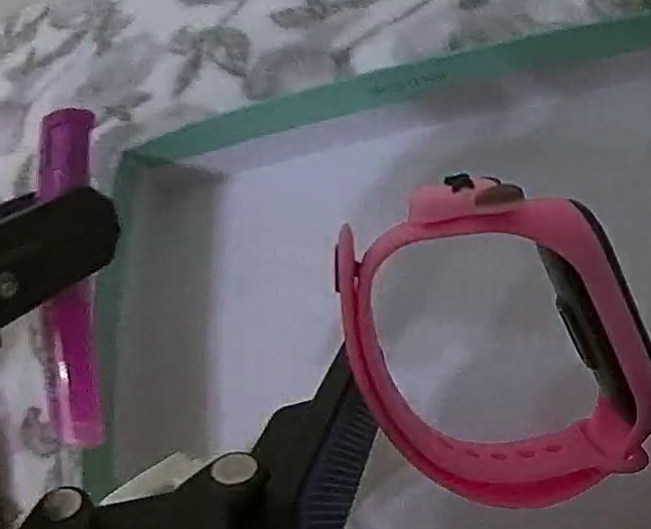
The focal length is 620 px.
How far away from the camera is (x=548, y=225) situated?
90 millimetres

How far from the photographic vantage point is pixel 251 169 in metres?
0.233

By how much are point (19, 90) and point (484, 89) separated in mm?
295

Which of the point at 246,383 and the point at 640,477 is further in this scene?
the point at 246,383

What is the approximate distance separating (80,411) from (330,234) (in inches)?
4.06

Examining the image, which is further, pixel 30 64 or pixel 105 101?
pixel 30 64

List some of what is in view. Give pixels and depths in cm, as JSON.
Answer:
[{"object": "pink watch", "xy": [503, 345], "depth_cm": 17.1}]

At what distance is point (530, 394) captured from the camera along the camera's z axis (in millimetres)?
162

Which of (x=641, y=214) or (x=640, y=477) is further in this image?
(x=641, y=214)

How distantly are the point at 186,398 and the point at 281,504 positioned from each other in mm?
132

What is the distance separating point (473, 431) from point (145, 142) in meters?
0.153

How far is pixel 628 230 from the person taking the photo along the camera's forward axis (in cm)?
16.8

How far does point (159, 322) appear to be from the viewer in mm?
221

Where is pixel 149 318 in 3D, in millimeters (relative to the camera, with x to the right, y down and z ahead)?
(-65, 20, 220)

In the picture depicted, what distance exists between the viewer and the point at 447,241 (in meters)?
0.190

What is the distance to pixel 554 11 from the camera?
8.59 inches

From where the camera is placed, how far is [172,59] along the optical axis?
29.3 centimetres

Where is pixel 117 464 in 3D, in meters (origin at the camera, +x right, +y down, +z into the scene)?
(-0.071, 0.065, 0.189)
